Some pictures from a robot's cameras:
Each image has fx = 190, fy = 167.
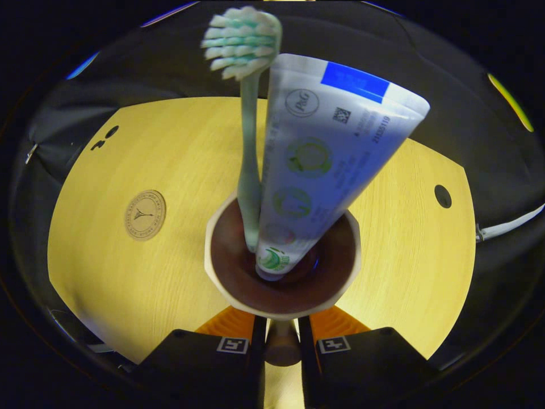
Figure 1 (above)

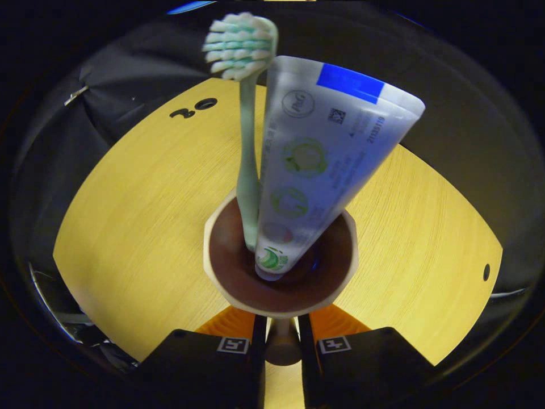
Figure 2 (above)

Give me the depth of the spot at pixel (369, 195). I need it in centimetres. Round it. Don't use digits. thirty-eight centimetres
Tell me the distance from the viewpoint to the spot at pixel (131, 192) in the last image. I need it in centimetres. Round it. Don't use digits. thirty-eight centimetres
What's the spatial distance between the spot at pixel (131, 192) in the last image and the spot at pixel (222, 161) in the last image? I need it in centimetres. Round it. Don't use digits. twenty-seven centimetres
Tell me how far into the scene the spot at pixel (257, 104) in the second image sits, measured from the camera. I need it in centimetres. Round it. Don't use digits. forty-eight centimetres
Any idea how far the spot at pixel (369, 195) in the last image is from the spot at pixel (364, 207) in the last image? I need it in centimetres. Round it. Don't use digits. four centimetres
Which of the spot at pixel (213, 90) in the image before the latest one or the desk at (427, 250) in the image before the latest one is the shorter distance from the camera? the desk at (427, 250) in the image before the latest one
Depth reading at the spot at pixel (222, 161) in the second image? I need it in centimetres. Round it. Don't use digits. forty-one centimetres
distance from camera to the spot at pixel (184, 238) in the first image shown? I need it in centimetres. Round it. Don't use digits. twenty-five centimetres
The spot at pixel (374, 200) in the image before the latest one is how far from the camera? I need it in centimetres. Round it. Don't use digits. twenty-seven centimetres
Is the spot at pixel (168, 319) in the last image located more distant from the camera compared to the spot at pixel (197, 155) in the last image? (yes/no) no
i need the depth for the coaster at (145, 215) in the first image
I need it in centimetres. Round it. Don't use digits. twenty-six centimetres
